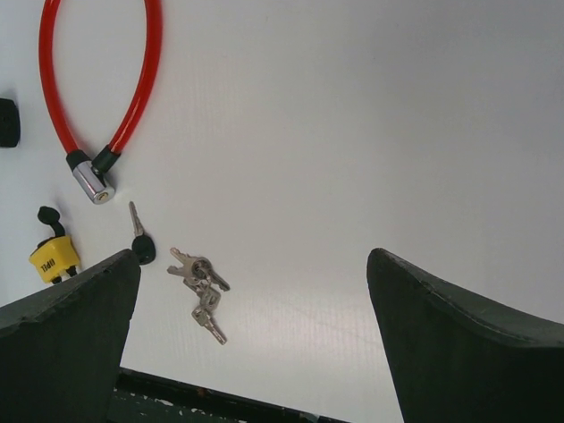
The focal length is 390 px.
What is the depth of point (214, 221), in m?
0.333
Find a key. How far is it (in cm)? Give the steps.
Location: (201, 315)
Edge pixels: (195, 308), (225, 342)
Size in the image = √((225 − 195)² + (342 − 308)²) = 45 px
Physical size ≈ 4.1 cm
Depth = focal length × physical size / size in the image = 390 × 4.1 / 45 = 35.5 cm
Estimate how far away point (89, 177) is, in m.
0.375
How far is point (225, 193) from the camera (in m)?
0.326
